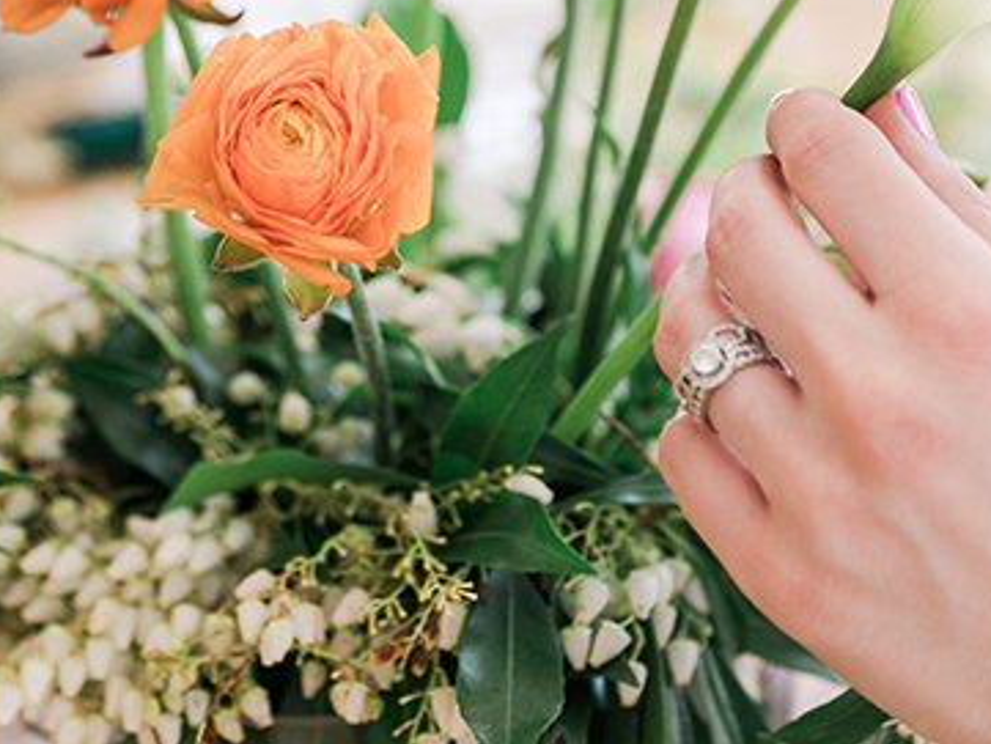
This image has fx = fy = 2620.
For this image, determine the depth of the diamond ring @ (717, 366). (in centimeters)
49.0 cm
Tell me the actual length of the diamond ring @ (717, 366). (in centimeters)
2.0 cm
